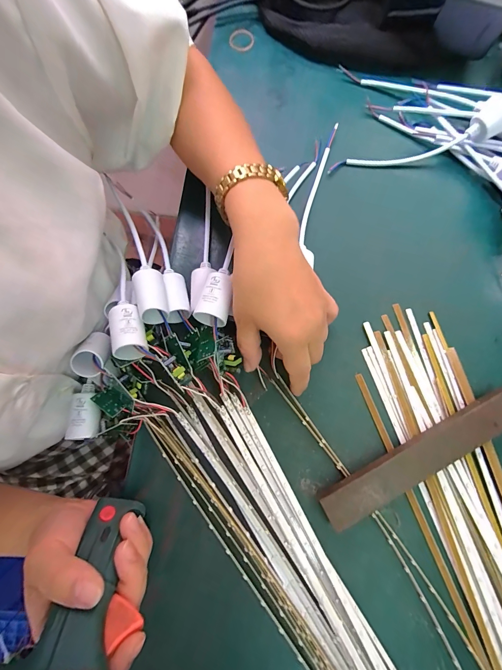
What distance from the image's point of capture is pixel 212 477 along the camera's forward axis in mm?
269

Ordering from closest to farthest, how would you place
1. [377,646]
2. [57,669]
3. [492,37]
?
[57,669] < [377,646] < [492,37]

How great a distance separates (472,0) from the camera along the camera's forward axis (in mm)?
316

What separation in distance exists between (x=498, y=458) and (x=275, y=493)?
0.21 m

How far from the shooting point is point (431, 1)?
36.1 cm

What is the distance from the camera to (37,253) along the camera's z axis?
203mm

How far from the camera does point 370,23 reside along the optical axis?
14.15 inches

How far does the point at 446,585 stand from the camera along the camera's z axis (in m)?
0.26

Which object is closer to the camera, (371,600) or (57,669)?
(57,669)

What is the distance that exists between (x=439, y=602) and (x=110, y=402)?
1.113 feet

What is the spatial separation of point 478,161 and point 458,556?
408 millimetres

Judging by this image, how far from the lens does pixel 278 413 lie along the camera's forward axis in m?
0.29

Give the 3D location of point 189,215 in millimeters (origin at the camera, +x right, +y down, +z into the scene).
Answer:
(-69, -135, 340)

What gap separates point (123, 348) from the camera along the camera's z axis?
0.25 metres

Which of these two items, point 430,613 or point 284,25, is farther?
point 284,25

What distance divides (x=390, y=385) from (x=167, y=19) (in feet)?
1.17

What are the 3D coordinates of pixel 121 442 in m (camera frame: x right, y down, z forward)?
(-0.175, 0.144, 0.406)

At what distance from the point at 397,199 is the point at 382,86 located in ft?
0.46

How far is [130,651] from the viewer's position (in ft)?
0.62

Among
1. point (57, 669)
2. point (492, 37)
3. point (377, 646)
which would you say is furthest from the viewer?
point (492, 37)

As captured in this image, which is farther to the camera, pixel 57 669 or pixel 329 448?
pixel 329 448

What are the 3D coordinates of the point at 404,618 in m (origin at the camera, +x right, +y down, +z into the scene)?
(0.132, 0.245, 0.260)

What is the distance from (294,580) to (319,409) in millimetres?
147
